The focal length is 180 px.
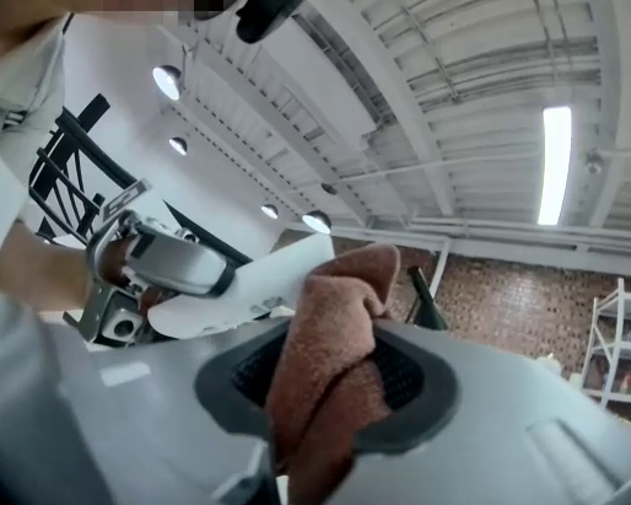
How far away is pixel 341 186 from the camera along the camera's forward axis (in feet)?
10.861

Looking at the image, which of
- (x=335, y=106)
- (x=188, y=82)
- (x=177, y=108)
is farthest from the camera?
(x=177, y=108)

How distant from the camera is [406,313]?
249.6 cm

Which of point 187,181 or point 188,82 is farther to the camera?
point 187,181

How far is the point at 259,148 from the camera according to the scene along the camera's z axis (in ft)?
12.568

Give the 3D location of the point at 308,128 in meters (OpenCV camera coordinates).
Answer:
(-0.131, -1.937, 2.518)

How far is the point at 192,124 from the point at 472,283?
7536 mm

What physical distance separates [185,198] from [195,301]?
6101 mm

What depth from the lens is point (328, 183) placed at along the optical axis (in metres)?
2.764

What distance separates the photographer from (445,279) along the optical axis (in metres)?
2.313

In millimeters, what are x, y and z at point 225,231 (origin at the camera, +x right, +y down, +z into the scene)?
(-2819, -601, 5481)

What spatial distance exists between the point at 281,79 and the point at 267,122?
2.781 feet

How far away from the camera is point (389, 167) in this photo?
2.338 m

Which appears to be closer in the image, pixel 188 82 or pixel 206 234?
pixel 206 234

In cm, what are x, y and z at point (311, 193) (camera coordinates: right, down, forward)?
(-12.0, -149.6, 454.0)

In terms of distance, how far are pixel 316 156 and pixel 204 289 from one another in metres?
3.341

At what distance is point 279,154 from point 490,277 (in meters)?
4.376

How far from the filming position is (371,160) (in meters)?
2.063

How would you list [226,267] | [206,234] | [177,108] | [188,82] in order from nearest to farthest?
[226,267], [206,234], [188,82], [177,108]

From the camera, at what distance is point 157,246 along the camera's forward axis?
9.1 cm

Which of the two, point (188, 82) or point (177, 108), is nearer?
point (188, 82)

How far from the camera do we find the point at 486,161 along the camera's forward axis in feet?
4.592

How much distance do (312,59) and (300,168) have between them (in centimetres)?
260.9
